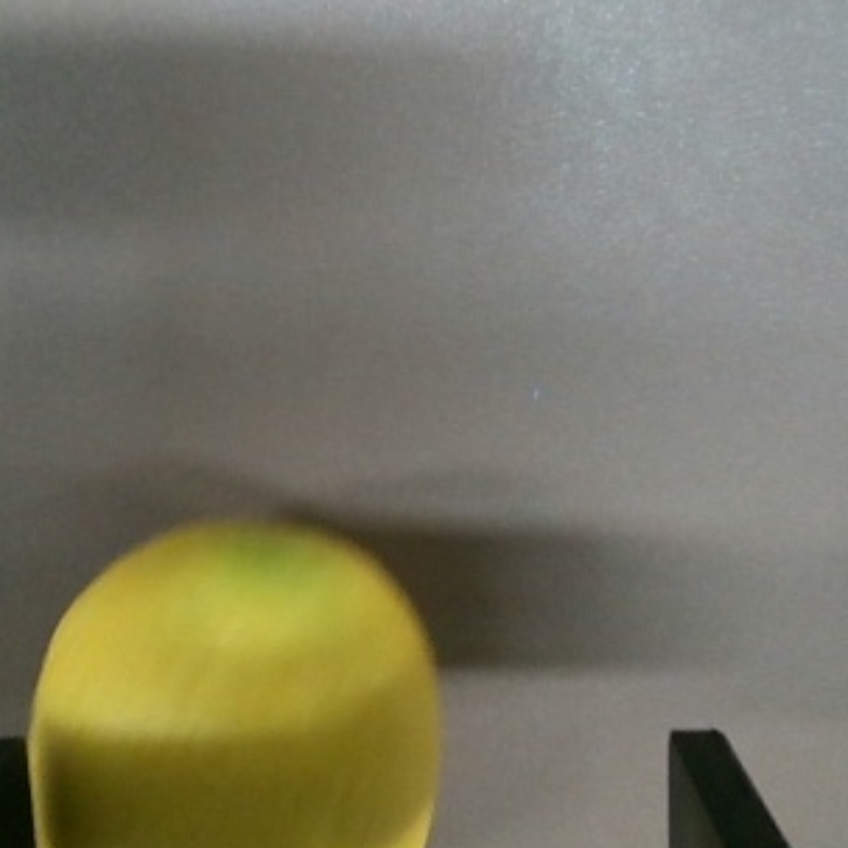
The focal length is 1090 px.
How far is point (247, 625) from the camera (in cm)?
14.1
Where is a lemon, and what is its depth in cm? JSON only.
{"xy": [233, 748], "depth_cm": 13.8}
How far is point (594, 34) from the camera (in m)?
0.18
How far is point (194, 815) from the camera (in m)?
0.14
